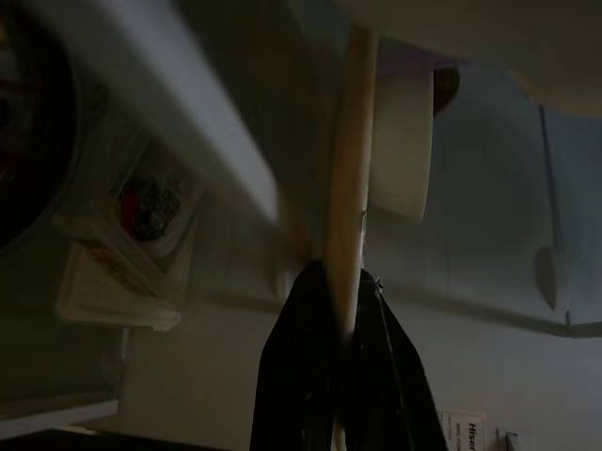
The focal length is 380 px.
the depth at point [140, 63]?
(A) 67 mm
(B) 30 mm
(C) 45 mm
A
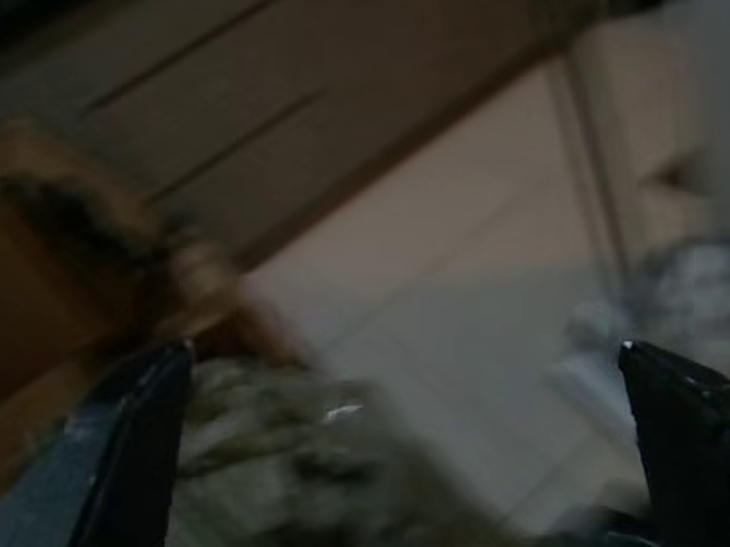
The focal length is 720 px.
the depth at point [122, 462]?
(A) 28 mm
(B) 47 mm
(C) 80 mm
C
